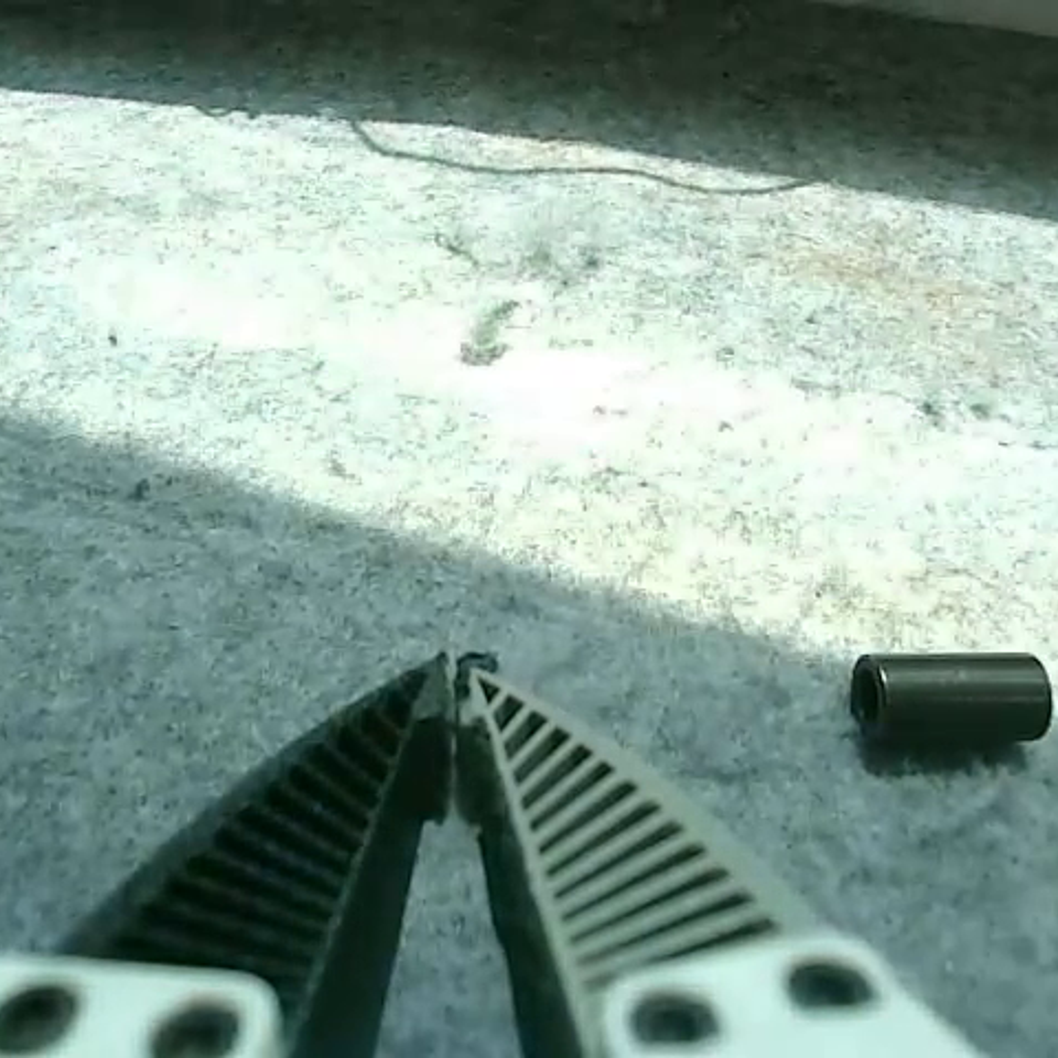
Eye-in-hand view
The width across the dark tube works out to 1.8 centimeters.
